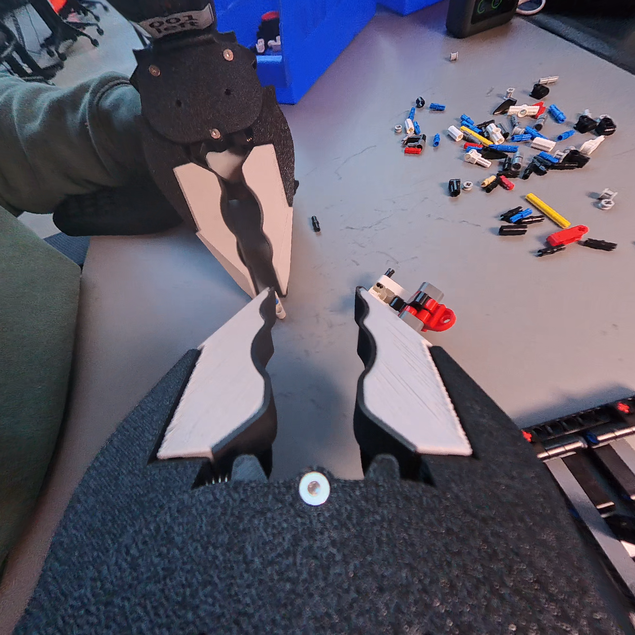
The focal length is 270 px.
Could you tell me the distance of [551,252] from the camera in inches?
7.33

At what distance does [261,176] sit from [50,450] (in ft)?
0.753

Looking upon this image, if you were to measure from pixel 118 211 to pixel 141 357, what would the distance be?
0.546ft

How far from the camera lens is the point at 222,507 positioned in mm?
49

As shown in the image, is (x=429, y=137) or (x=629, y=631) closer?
(x=629, y=631)

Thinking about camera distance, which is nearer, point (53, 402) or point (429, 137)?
point (53, 402)

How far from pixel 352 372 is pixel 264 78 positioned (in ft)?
1.211

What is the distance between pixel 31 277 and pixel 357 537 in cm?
29.5

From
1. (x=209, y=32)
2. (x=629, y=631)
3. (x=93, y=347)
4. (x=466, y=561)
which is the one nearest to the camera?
(x=466, y=561)

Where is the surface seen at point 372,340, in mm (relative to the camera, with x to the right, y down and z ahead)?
(20, 9, 98)

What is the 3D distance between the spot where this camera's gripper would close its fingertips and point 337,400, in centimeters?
7.0

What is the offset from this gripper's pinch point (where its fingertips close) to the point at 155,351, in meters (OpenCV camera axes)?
(-0.127, 0.041, 0.057)

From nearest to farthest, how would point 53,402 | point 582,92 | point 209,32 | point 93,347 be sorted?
point 209,32 → point 53,402 → point 93,347 → point 582,92

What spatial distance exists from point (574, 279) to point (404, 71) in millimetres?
334

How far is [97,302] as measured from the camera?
243 mm

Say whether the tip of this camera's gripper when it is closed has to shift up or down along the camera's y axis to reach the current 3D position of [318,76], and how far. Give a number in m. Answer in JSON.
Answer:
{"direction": "up", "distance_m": 0.314}

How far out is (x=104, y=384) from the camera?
0.203 m

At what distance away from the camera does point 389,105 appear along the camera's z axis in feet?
1.015

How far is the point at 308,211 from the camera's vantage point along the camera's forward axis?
0.252m

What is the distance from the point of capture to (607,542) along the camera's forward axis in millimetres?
111

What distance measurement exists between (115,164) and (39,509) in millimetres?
285

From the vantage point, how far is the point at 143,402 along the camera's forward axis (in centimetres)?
7.3

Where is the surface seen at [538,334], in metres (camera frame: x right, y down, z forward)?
(0.138, 0.010, 0.166)

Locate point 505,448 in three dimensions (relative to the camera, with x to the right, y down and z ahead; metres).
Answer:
(0.044, 0.031, 0.063)

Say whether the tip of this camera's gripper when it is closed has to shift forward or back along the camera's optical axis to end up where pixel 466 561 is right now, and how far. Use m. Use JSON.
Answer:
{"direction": "back", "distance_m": 0.110}

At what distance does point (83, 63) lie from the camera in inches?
105.07

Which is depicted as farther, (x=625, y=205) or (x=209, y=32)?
(x=625, y=205)
